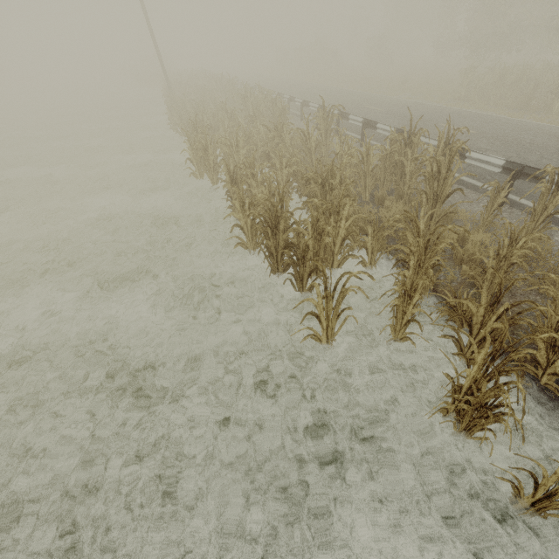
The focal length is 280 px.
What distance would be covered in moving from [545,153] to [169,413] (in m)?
12.4

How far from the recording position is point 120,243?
7.89 m

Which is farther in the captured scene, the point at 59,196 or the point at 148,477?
the point at 59,196

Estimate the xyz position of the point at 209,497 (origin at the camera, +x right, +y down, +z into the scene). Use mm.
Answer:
(-827, 2564, 3289)

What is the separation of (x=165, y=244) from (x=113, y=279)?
1.63m

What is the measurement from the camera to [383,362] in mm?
4422

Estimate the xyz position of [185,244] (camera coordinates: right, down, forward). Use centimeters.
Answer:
(-255, -96, 758)

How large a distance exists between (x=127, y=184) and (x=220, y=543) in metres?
12.1

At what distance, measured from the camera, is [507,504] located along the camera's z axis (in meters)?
3.02

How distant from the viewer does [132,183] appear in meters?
11.4

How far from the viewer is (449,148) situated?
19.2 feet

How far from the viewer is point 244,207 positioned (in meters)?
5.88

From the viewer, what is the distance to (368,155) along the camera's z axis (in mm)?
6812

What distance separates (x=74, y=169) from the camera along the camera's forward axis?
13.5 m

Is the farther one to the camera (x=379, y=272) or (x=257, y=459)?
(x=379, y=272)

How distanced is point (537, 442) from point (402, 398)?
1.54m

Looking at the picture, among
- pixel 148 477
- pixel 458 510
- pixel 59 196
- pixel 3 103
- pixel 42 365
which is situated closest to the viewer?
pixel 458 510

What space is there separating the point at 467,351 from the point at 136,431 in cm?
482

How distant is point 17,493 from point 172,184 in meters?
9.90

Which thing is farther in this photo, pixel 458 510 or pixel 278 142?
pixel 278 142

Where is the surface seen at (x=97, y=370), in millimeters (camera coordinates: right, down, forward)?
(-3095, 1551, 4750)

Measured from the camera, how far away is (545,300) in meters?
4.52

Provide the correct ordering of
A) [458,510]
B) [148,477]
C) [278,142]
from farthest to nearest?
1. [278,142]
2. [148,477]
3. [458,510]
